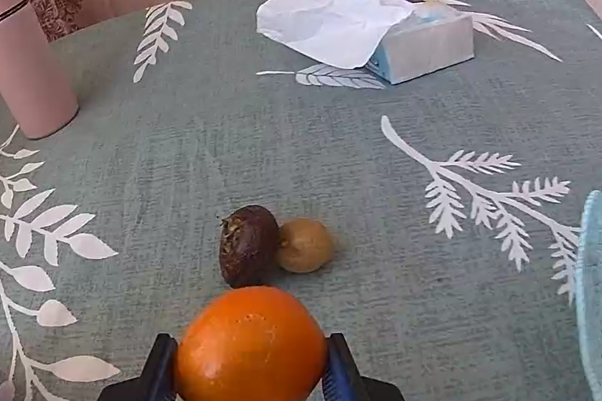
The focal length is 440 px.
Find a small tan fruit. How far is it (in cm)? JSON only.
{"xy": [305, 240], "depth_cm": 20.4}
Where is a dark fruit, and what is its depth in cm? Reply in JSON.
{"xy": [249, 240], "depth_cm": 20.0}
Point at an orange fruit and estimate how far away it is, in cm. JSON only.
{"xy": [252, 356], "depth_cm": 10.4}
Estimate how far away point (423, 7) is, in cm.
28.5
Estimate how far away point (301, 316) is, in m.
0.110
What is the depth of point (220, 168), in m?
0.286
